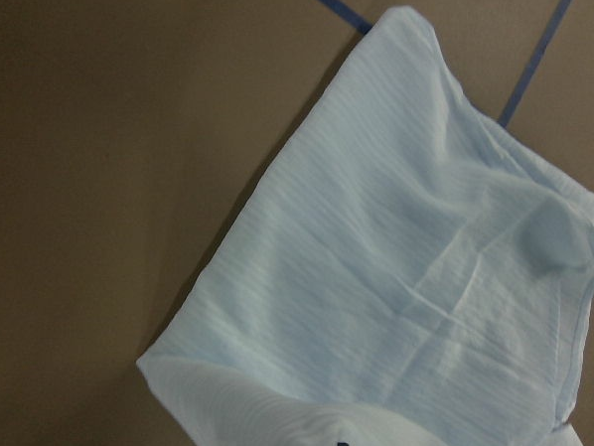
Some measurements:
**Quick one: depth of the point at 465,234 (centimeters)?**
37.9

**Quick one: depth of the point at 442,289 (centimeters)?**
37.7

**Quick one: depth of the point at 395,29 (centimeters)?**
34.5

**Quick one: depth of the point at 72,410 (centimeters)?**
31.9

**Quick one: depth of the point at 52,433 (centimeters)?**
31.7

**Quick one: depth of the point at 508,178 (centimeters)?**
38.4

